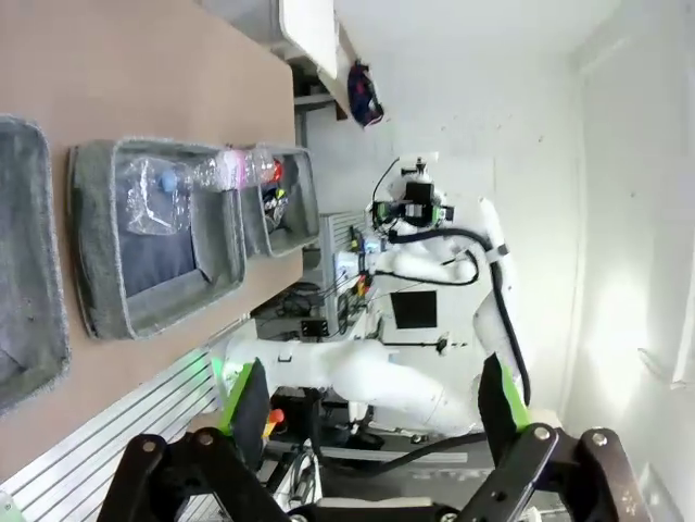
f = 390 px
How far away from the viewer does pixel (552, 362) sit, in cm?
About 331.1 centimeters.
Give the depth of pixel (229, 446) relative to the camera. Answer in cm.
About 9.5 centimeters.
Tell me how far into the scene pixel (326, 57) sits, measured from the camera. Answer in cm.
About 136.6 centimeters.
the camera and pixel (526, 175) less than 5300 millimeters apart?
Yes.
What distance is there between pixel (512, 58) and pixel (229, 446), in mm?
About 3555 millimeters.
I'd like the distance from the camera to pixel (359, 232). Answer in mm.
About 2424 millimeters.
